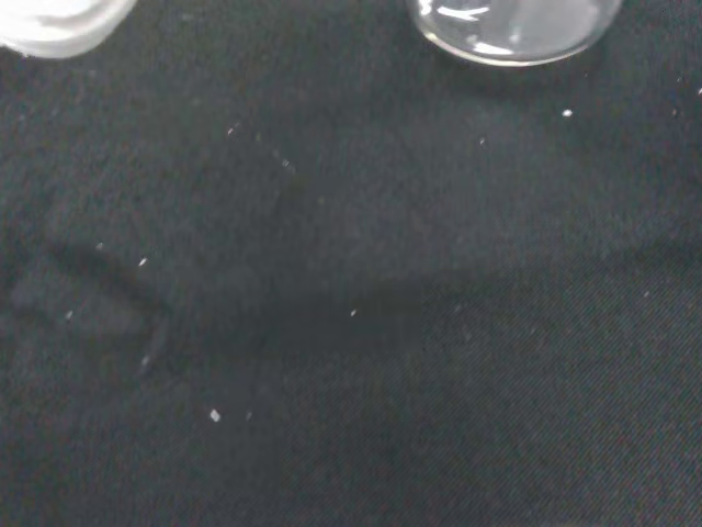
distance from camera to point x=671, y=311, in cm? Approximately 16.7 centimeters.
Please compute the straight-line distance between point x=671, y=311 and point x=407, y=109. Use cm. Just about 9.0 centimeters.
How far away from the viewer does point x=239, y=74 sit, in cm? Looks like 20.2 centimeters.
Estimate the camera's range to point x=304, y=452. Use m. Point x=304, y=452 sits about 0.151 meters away.
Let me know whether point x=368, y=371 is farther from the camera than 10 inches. No
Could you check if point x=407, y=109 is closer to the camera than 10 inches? Yes
